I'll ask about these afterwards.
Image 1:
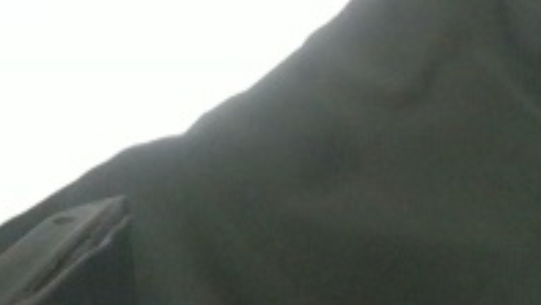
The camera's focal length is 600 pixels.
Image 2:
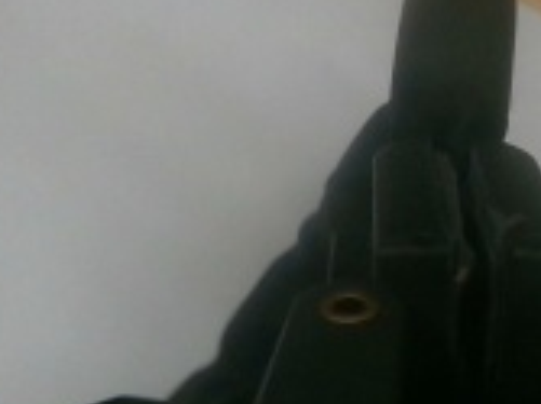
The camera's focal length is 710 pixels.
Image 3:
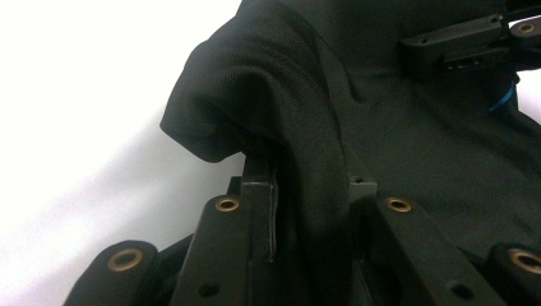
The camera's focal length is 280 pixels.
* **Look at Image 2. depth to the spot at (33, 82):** 24 cm
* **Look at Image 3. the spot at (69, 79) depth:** 15 cm
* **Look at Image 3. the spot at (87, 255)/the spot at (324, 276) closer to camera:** the spot at (324, 276)
